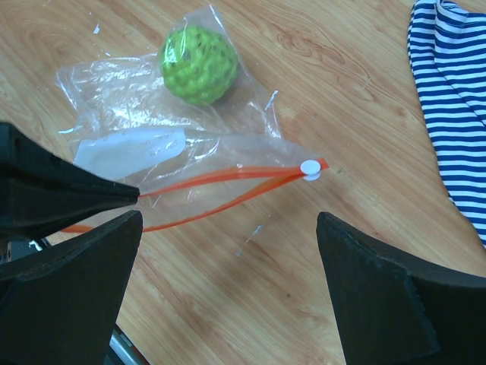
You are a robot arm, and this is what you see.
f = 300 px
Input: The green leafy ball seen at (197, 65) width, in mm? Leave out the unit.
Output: 74
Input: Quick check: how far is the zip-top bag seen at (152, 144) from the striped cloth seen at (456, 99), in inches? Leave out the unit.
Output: 11.4
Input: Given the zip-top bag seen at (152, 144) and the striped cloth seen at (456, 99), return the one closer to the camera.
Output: zip-top bag
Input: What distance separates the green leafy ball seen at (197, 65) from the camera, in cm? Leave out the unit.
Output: 27.1
